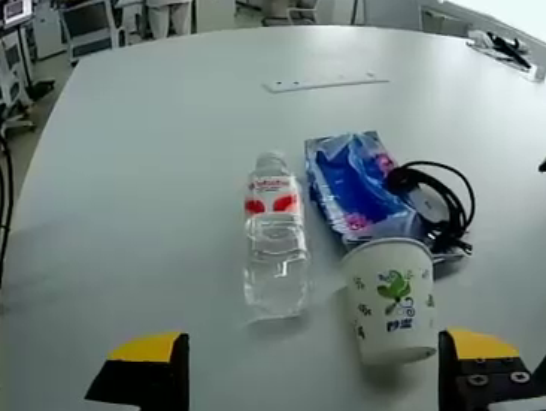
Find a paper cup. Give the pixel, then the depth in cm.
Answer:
(391, 299), 19.3 cm

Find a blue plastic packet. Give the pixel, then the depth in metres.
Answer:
[348,183], 0.323 metres

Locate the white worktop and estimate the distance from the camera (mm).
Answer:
[170, 124], 467 mm

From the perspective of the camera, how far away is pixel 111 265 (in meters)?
0.272

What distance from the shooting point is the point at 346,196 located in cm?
31.1

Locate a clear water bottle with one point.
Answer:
(275, 232)

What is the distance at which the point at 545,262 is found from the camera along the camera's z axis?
264 millimetres

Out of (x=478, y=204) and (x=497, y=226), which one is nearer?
(x=497, y=226)

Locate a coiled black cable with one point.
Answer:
[436, 198]

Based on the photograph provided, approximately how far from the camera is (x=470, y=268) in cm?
26.8

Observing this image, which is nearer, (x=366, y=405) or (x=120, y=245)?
(x=366, y=405)

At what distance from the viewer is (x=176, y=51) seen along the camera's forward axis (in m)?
0.788

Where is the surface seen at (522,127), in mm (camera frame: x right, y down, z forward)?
(560, -176, 530)

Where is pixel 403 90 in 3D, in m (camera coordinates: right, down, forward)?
(0.278, -0.251, 0.608)

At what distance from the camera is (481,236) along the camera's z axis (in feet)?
0.979

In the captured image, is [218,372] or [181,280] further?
[181,280]

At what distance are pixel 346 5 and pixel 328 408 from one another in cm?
417.5

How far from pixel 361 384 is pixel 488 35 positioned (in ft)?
6.682

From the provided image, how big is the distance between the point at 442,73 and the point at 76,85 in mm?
985

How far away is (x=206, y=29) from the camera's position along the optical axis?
2.871 m

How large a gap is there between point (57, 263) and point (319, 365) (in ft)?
0.891

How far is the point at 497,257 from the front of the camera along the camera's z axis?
0.902 feet
